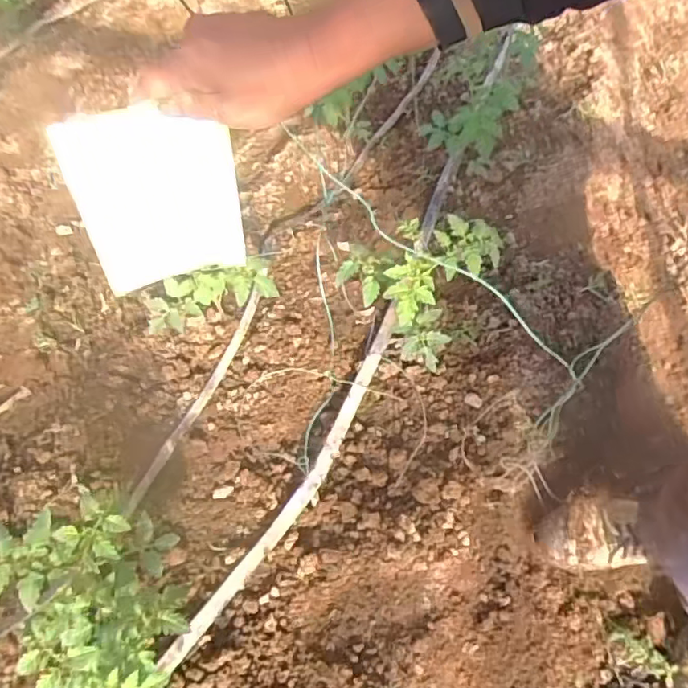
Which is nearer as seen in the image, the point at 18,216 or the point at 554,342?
the point at 554,342

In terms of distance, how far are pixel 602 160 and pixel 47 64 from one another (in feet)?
5.74

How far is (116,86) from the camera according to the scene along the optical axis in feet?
6.30

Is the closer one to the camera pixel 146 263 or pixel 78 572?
pixel 146 263

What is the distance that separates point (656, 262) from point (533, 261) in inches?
13.83

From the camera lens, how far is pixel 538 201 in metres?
1.21

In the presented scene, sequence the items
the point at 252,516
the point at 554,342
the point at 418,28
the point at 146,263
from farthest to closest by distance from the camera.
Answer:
the point at 554,342, the point at 252,516, the point at 146,263, the point at 418,28

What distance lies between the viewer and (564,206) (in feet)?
4.02

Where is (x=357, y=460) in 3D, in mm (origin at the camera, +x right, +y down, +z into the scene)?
(21, 188, 911)

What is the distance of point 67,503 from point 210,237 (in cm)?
64.2

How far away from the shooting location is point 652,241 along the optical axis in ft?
4.23

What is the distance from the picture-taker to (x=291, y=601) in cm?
80.7

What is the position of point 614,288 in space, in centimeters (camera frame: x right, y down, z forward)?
(56.3, -11.5, 117.1)

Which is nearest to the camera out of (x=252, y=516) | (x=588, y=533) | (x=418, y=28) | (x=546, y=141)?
(x=418, y=28)

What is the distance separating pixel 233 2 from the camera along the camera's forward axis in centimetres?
247.7

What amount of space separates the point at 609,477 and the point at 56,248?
4.512 feet

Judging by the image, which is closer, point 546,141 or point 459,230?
point 459,230

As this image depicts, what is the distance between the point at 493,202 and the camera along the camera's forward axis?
48.84 inches

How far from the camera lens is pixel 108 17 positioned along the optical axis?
223.3 cm

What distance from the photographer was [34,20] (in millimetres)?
2245

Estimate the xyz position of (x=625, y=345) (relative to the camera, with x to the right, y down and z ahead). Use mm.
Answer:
(558, 2, 1113)

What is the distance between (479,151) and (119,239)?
975mm

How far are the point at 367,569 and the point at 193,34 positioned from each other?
69.8 cm
